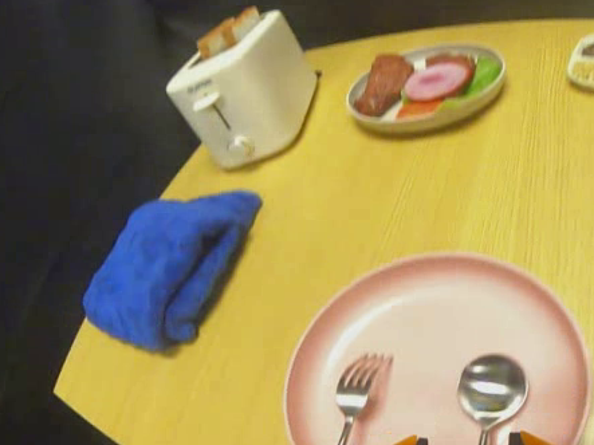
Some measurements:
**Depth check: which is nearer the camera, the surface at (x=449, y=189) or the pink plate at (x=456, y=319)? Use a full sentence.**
Of the pink plate at (x=456, y=319) and the surface at (x=449, y=189), the one nearer the lens is the pink plate at (x=456, y=319).

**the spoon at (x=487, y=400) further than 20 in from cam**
no

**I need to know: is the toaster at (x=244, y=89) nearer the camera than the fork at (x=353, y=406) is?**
no

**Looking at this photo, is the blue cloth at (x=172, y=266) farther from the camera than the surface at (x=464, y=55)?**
no

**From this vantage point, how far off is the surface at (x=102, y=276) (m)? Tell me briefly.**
The surface at (x=102, y=276) is at a depth of 0.465 m.

